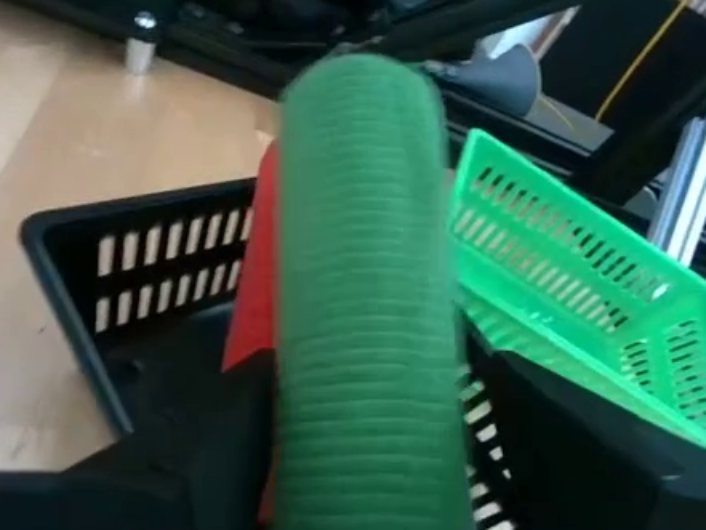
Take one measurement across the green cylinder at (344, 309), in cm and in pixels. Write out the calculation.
Real size ≈ 3.3 cm
Opposite edges: (280, 309), (455, 309)
Apparent size = 455 - 280 = 175 px
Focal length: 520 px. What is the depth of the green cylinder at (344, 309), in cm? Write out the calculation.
Distance = focal length · real size / apparent size = 520 · 3.3 / 175 = 9.8 cm
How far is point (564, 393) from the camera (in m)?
0.085
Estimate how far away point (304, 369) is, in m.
0.092
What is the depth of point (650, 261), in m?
0.267
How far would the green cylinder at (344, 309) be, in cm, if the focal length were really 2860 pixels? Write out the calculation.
Distance = focal length · real size / apparent size = 2860 · 3.3 / 175 = 53.9 cm
